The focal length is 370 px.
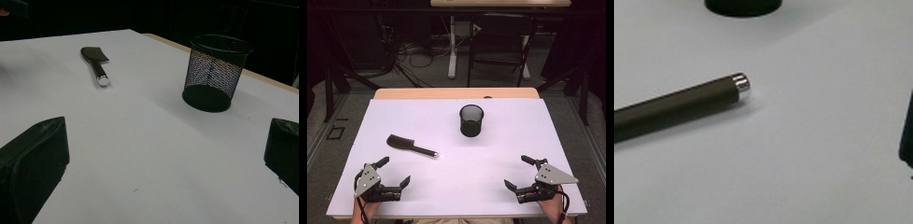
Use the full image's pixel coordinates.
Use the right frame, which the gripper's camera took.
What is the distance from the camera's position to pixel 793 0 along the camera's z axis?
410 mm

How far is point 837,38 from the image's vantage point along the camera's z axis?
0.343m

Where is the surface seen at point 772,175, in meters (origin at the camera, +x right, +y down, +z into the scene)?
(0.004, 0.035, 0.212)

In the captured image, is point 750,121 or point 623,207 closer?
point 623,207

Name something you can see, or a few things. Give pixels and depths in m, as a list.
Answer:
- comb (659, 113): 0.227 m

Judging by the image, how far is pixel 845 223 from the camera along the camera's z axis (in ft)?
0.628

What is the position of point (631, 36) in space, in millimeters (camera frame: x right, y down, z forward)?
(-125, -72, 333)

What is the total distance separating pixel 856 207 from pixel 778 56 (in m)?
0.152

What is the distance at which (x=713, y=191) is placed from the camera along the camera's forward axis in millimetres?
199

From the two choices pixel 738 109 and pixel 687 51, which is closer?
pixel 738 109

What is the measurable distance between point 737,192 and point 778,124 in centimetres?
6.1

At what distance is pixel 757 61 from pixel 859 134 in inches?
4.13

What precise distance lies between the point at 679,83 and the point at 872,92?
0.140 metres

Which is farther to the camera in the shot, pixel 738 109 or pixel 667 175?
pixel 738 109

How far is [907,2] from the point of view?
413 mm

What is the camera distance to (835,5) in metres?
0.401

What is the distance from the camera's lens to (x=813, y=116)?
255 mm

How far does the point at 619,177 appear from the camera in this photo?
0.200 metres
